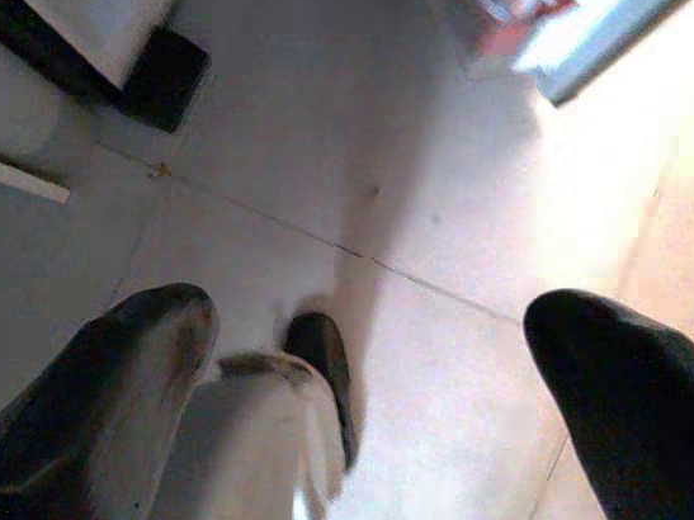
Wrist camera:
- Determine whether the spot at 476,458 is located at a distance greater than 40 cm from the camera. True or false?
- true
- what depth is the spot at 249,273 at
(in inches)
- 24.1 in
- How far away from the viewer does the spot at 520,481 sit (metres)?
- 0.611 m
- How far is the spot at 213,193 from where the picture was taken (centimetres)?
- 61.4 cm
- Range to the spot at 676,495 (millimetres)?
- 66 mm
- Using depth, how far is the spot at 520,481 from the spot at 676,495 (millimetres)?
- 614 mm
